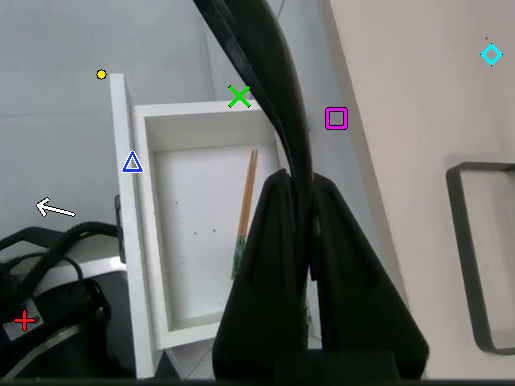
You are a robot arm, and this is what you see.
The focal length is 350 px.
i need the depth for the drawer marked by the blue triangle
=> It's roughly 44.8 cm from the lens.
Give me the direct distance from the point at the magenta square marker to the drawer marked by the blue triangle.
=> Looks like 27.3 cm.
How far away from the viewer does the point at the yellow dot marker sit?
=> It's 100.9 cm away.
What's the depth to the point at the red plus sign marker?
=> Somewhere near 66.7 cm.
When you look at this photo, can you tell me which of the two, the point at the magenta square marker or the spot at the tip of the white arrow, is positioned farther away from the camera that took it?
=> That would be the spot at the tip of the white arrow.
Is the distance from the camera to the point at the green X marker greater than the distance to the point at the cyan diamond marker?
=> yep
